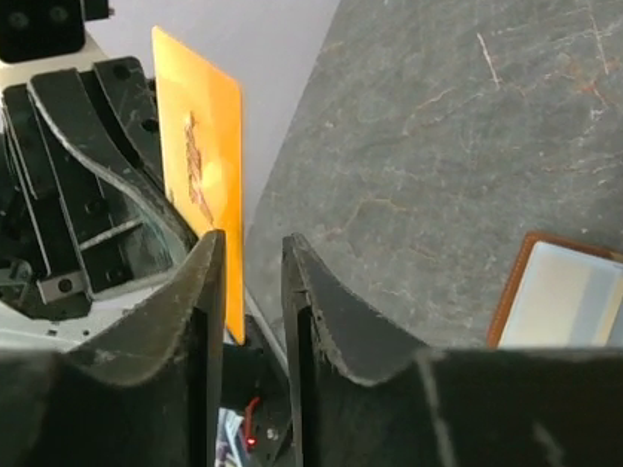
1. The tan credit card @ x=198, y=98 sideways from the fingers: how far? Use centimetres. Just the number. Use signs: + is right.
-1.4
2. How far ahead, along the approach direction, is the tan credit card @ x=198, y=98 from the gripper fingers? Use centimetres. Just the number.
3.4
